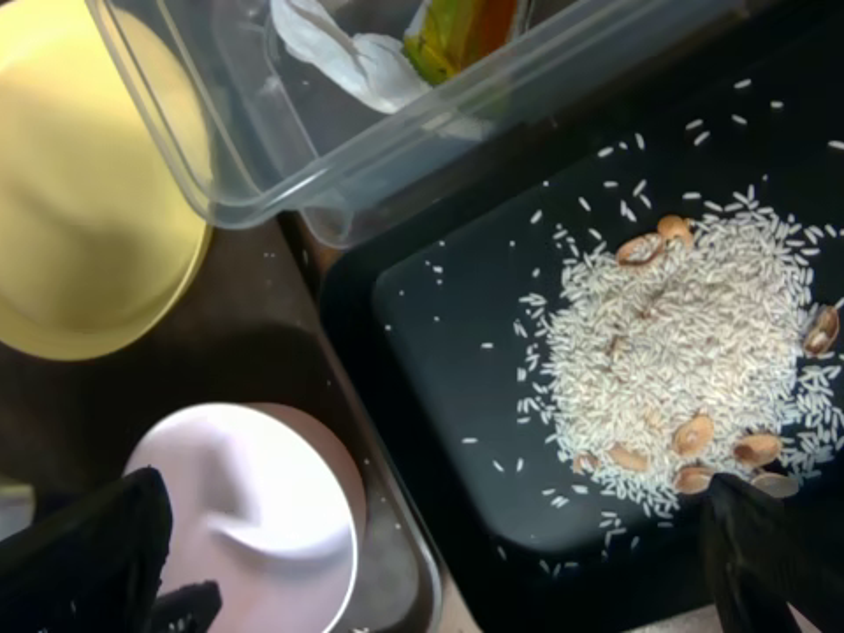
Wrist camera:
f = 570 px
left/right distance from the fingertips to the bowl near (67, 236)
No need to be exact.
Left by 0.20 metres

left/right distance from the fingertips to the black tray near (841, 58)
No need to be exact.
Right by 0.16 metres

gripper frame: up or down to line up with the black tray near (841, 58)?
Up

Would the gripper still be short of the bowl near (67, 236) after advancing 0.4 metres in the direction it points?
No

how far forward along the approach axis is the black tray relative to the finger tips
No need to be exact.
About 0.17 metres

